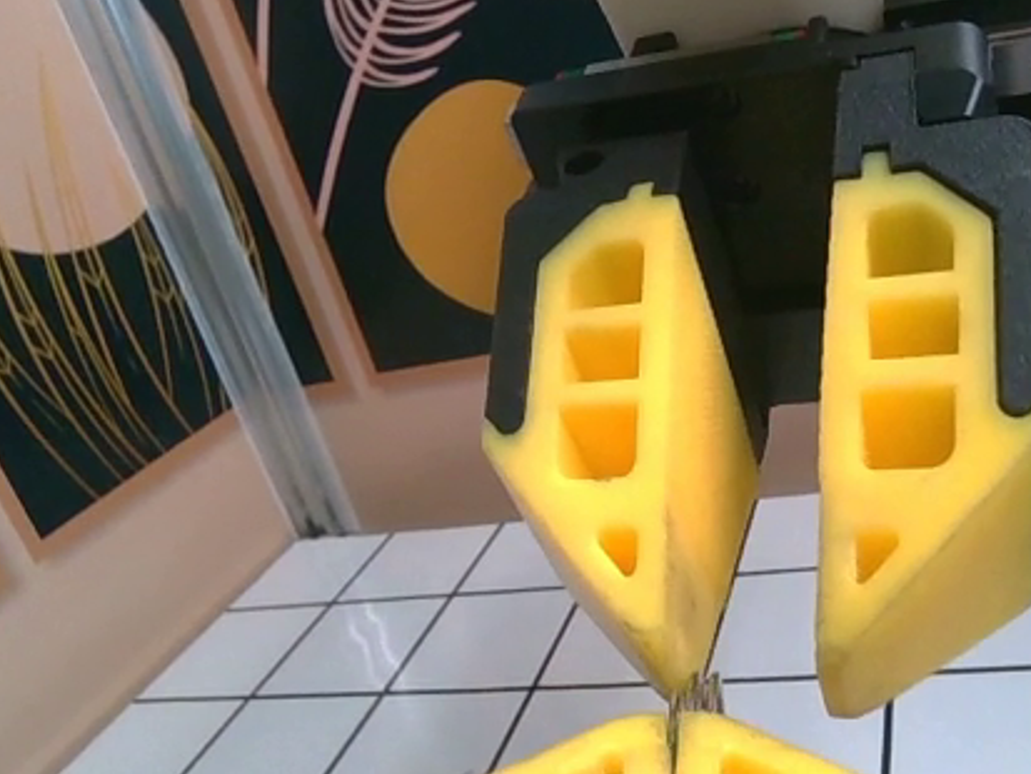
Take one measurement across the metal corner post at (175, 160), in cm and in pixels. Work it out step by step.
True size ≈ 5.4 cm
Opposite edges: (136, 178), (200, 150)
Size in the image = sqrt((200 - 136)^2 + (178 - 150)^2) = 70 px
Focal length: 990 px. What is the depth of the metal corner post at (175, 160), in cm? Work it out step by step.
Depth = focal length * true size / size in the image = 990 * 5.4 / 70 = 76.4 cm
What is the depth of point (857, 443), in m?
0.112
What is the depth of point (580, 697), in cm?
54.1
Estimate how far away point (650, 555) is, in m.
0.115
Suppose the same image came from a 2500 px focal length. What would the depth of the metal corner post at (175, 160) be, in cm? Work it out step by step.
Depth = focal length * true size / size in the image = 2500 * 5.4 / 70 = 192.9 cm
